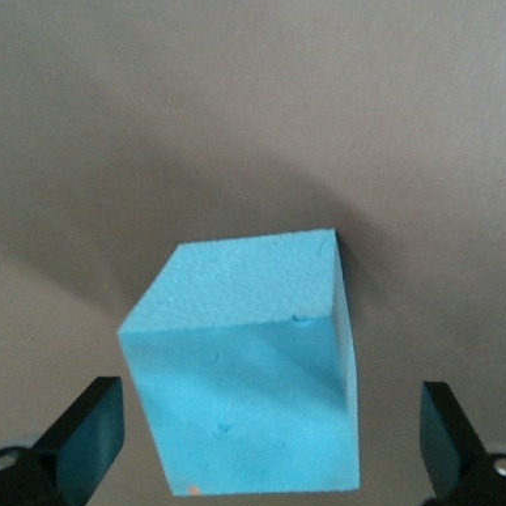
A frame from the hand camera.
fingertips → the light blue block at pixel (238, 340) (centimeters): 4.5
